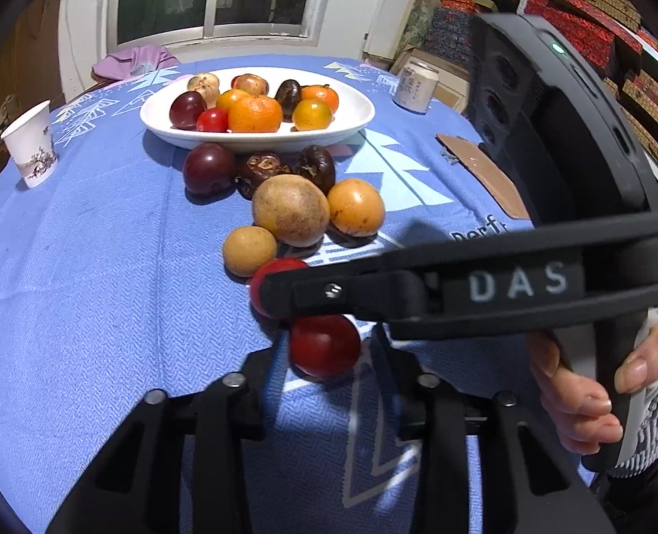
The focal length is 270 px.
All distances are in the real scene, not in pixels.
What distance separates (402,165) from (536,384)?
0.763 ft

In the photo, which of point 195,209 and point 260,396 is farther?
point 195,209

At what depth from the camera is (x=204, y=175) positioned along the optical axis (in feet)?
0.507

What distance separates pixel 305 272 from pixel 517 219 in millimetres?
276

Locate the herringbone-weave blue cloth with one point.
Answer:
(96, 283)

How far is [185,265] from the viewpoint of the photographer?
0.138m

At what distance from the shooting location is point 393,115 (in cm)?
35.1

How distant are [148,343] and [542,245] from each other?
150 mm

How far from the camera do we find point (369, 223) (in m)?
0.158

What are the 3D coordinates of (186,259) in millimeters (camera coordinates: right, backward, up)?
(-83, -141, 4)

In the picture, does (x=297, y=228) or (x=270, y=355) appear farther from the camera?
(x=297, y=228)

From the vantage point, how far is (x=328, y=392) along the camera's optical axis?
0.111 metres

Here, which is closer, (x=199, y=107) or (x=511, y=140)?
(x=511, y=140)

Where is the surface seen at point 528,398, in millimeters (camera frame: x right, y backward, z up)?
(129, -121, -86)

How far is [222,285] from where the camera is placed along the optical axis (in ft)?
0.448

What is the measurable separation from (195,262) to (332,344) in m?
0.094

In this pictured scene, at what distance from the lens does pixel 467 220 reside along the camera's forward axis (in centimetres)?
21.5

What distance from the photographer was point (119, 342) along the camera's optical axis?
0.333 ft
